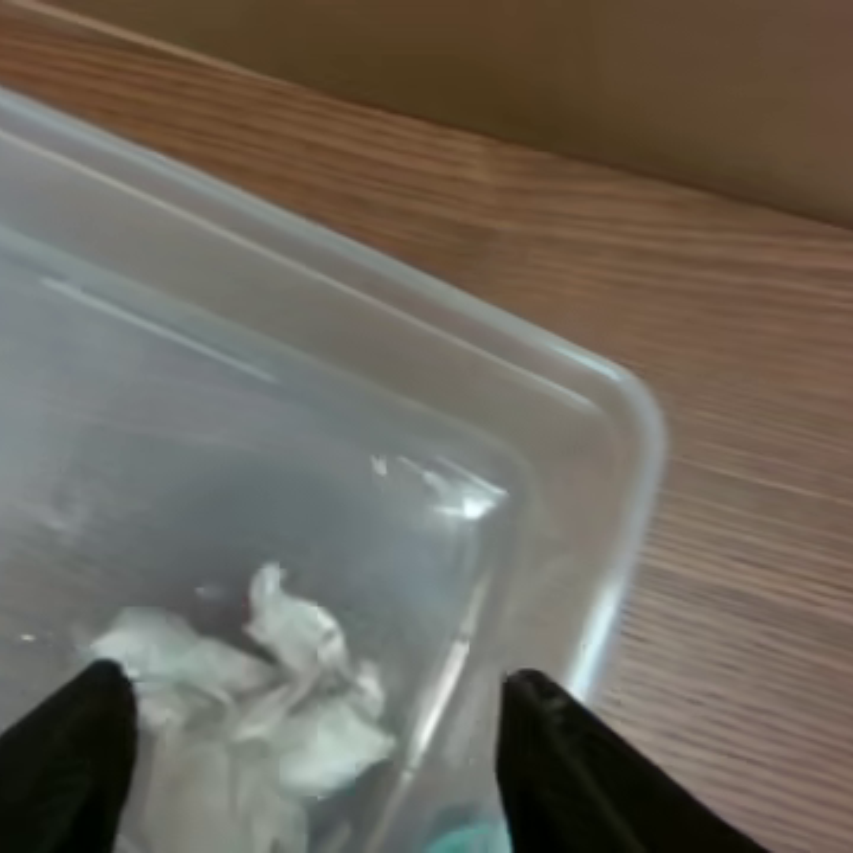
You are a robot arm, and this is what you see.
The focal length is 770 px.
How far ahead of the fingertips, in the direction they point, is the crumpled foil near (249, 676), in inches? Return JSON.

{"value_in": 5.1}

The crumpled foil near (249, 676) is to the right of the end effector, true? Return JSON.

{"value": false}

